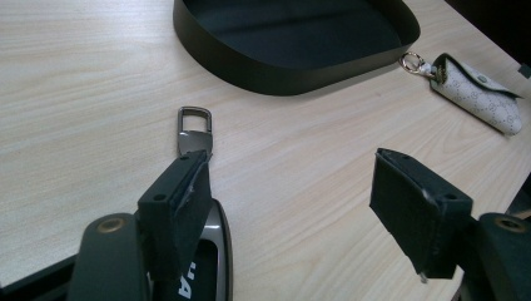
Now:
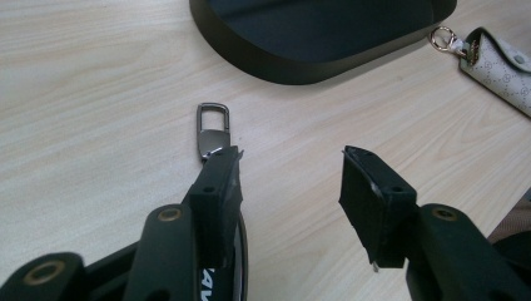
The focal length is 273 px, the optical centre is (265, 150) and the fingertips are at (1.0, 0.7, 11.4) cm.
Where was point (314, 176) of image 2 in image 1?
[302, 181]
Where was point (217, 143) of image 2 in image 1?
[198, 144]
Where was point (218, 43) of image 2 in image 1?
[200, 53]
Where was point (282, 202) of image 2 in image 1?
[269, 207]
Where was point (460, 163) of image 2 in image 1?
[446, 171]
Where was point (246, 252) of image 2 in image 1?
[230, 261]
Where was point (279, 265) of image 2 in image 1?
[269, 274]
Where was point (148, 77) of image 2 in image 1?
[128, 82]
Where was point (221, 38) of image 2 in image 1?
[203, 48]
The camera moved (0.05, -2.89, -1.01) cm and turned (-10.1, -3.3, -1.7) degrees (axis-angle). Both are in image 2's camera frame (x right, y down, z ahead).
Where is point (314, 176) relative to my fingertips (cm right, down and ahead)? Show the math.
Same point in image 1: (302, 181)
Lens distortion: small
With the camera's turn undone = (302, 181) rotated by (10.1, 3.3, 1.7) degrees = (318, 134)
Parallax in y = 134 - 176 = -42 px
Pixels from centre = 134 - 150 = -16 px
Depth = (focal length * move down - pixels from centre * move ahead) / parallax = (273 * (-2.89) - (-16) * (-1.01)) / (-42) = (-788.97 - 16.16) / (-42) = -805.13 / (-42) = 19.2 cm
Right of the camera = (x - centre x) * depth / focal length = (314 - 265) * 19.2 / 273 = 3.4 cm
Down from the camera = (y - centre y) * depth / focal length = (176 - 150) * 19.2 / 273 = 1.8 cm
From the fingertips = (right, down, depth) - fingertips = (3.4, 1.8, 19.2) - (1.0, 0.7, 11.4) = (2.4, 1.1, 7.8) cm
Between the fingers? no
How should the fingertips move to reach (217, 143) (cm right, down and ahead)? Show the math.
Same point in image 1: (198, 144)
Lens distortion: small
With the camera's turn undone = (198, 144) rotated by (10.1, 3.3, 1.7) degrees = (214, 94)
Parallax in y = 94 - 143 = -49 px
Pixels from centre = 94 - 150 = -56 px
Depth = (focal length * move down - pixels from centre * move ahead) / parallax = (273 * (-2.89) - (-56) * (-1.01)) / (-49) = (-788.97 - 56.56) / (-49) = -845.53 / (-49) = 17.3 cm
Right of the camera = (x - centre x) * depth / focal length = (217 - 265) * 17.3 / 273 = -3.0 cm
Down from the camera = (y - centre y) * depth / focal length = (143 - 150) * 17.3 / 273 = -0.4 cm
From the fingertips = (right, down, depth) - fingertips = (-3.0, -0.4, 17.3) - (1.0, 0.7, 11.4) = (-4.0, -1.1, 5.9) cm
Between the fingers? no
